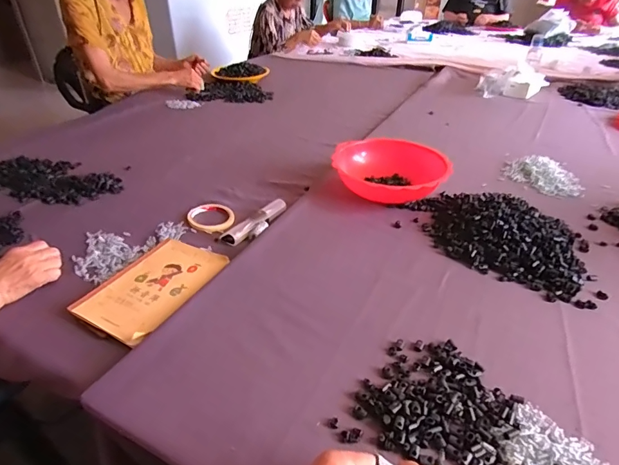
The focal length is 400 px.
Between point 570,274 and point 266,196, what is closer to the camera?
point 570,274

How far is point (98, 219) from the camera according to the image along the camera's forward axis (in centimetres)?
79.9

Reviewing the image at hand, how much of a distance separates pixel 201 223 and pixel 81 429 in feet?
1.68

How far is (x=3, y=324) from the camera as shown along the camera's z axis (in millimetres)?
587

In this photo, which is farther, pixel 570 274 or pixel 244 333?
pixel 570 274

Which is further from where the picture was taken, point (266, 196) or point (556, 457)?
point (266, 196)

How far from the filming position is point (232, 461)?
0.41 m

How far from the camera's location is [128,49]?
1.53 meters

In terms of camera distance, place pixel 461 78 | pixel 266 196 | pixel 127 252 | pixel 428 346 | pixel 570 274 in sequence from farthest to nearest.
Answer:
1. pixel 461 78
2. pixel 266 196
3. pixel 127 252
4. pixel 570 274
5. pixel 428 346

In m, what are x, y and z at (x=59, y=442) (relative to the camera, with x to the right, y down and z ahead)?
(-0.514, 0.432, 0.818)

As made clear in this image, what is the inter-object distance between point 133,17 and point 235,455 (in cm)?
165.7

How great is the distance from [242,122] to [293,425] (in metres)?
1.14

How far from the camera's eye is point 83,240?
75.3 centimetres

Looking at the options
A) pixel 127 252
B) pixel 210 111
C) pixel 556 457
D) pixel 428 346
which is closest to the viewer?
pixel 556 457

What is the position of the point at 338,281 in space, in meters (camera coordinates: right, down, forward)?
(0.047, 0.079, 0.644)

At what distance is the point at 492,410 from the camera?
1.489 feet

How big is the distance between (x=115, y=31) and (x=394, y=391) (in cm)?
157.9

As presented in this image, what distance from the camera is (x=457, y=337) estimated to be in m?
0.55

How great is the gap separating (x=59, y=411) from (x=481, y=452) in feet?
2.56

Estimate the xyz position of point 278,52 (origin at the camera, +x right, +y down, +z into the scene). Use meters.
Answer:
(-0.187, -1.080, 2.390)

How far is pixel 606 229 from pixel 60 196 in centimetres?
114.6

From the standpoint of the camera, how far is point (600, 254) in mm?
721

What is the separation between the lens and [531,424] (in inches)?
17.41
